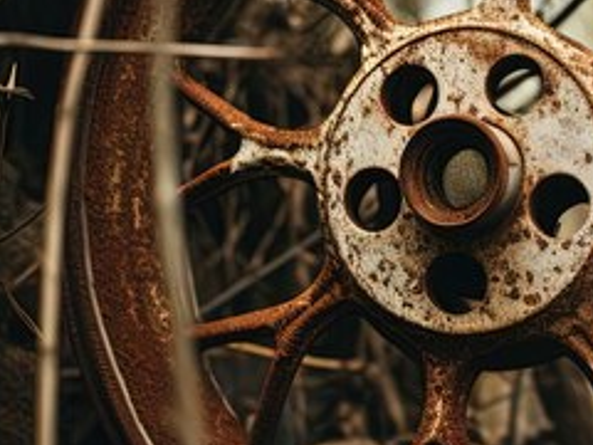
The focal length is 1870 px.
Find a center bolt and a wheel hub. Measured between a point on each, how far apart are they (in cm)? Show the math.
Center bolt: at (460, 174), depth: about 96.6 cm
Wheel hub: at (473, 179), depth: about 96.1 cm
Offset in the image plane: about 0.7 cm
Depth offset = 96.6 - 96.1 = 0.5 cm
Straight-line distance = sqrt(offset in the image plane^2 + depth offset^2) = sqrt(0.7^2 + 0.5^2) = 0.9 cm
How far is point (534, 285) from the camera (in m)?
0.94
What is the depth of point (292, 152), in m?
0.99
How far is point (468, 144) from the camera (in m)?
0.95
